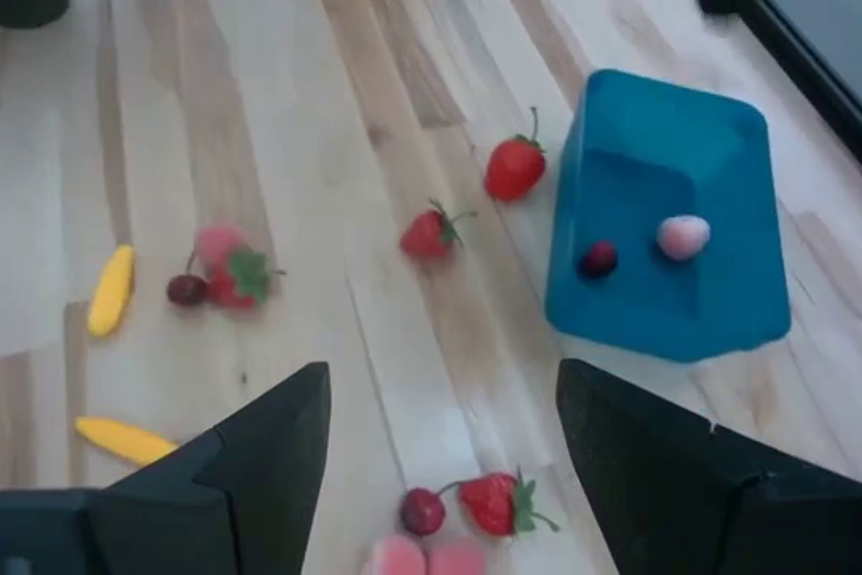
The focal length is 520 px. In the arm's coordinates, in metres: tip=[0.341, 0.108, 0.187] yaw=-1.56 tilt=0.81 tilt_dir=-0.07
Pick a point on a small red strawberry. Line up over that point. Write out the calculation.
Small red strawberry: at (240, 280)
Where the gripper would land: (382, 477)
Gap right in the image: about -0.088 m
Gap up in the image: about 0.106 m
Image right, in the arm's axes = (cos(yaw), sin(yaw)) = (cos(-1.56), sin(-1.56)) = (0.011, -1.000)
Image up, in the arm's axes = (-sin(yaw), cos(yaw)) = (1.000, 0.011)
Move = gap right * image right + gap up * image up = -0.088 * (0.011, -1.000) + 0.106 * (1.000, 0.011) = (0.105, 0.089) m
New position = tip + move = (0.341, 0.108) + (0.105, 0.089) = (0.446, 0.197) m
Length of the move = sqrt(0.105^2 + 0.089^2) = 0.138 m
Lined up before moving (within 0.02 m)? 0.138 >= 0.02, so no
